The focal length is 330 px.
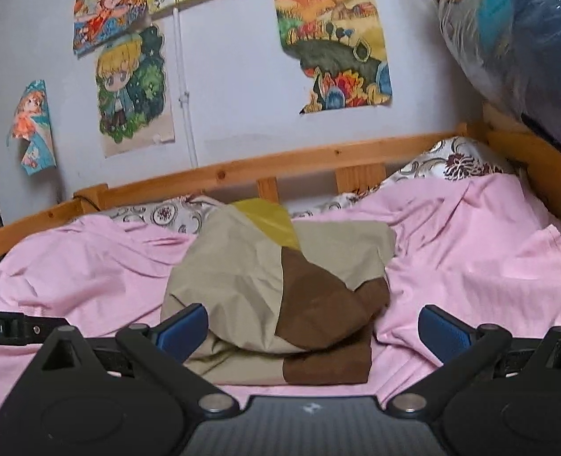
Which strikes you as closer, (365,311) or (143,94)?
(365,311)

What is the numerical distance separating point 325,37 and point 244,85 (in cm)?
23.8

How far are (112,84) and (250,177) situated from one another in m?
0.54

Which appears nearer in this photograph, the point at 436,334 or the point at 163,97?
the point at 436,334

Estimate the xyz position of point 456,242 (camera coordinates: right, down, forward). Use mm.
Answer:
(248, 20, 421)

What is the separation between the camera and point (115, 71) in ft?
2.66

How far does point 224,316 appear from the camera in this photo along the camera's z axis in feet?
1.04

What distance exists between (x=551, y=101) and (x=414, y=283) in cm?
28.9

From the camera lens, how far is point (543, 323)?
0.21 m

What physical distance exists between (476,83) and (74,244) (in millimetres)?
821

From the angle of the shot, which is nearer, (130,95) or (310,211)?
(310,211)

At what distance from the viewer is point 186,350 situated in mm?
115

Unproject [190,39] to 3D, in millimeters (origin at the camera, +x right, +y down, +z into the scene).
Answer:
(-254, -503, 764)

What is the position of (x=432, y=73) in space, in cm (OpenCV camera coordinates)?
(37.7, -39.7, 70.7)

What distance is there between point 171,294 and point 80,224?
0.44 meters

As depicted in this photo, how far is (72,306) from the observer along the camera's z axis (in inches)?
18.11

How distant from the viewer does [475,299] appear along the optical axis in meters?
0.30

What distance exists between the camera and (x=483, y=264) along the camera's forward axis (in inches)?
13.13

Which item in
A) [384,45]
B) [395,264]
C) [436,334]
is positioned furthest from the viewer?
[384,45]

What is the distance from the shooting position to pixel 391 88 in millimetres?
737

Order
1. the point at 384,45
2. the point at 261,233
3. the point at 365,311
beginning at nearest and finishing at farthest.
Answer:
the point at 365,311 < the point at 261,233 < the point at 384,45

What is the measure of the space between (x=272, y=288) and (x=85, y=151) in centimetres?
84.9

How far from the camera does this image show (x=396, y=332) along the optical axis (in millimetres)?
323
